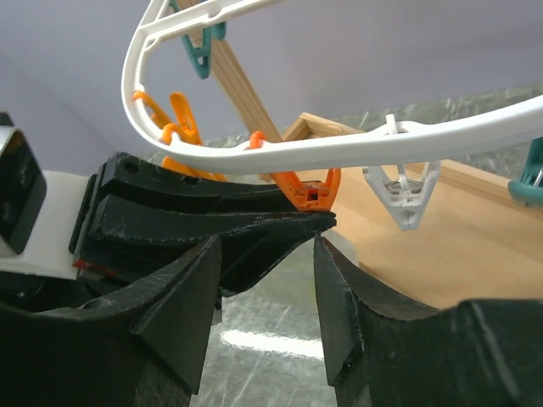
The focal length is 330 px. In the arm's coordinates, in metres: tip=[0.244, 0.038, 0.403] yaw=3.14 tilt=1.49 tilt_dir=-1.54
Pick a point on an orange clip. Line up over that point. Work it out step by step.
Orange clip: pixel (308, 195)
Where the gripper would land: (400, 370)
Gap right in the picture: about 0.013 m, ignoring height (the point only appears left of the landing spot because of the viewpoint)
Gap up in the picture: about 0.036 m
Picture right, in the arm's axes = (cos(yaw), sin(yaw)) = (cos(3.14), sin(3.14)) = (-1.000, 0.002)
Picture up, in the arm's axes = (-sin(yaw), cos(yaw)) = (-0.002, -1.000)
Move = gap right * picture right + gap up * picture up = 0.013 * (-1.000, 0.002) + 0.036 * (-0.002, -1.000) = (-0.013, -0.036) m
New position = tip + move = (0.244, 0.038) + (-0.013, -0.036) = (0.231, 0.002) m
Length of the move = sqrt((-0.013)^2 + (-0.036)^2) = 0.038 m
Lined up before moving (within 0.02 m)? 0.038 >= 0.02, so no
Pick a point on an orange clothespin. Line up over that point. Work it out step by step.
Orange clothespin: pixel (183, 114)
Where the gripper would land: (400, 370)
Gap right in the picture: about -0.070 m
Gap up in the picture: about 0.120 m
Picture right, in the arm's axes = (cos(yaw), sin(yaw)) = (cos(3.14), sin(3.14)) = (-1.000, 0.002)
Picture up, in the arm's axes = (-sin(yaw), cos(yaw)) = (-0.002, -1.000)
Move = gap right * picture right + gap up * picture up = -0.070 * (-1.000, 0.002) + 0.120 * (-0.002, -1.000) = (0.070, -0.120) m
New position = tip + move = (0.244, 0.038) + (0.070, -0.120) = (0.314, -0.082) m
Length of the move = sqrt(0.070^2 + (-0.120)^2) = 0.139 m
Lined up before moving (within 0.02 m)? 0.139 >= 0.02, so no
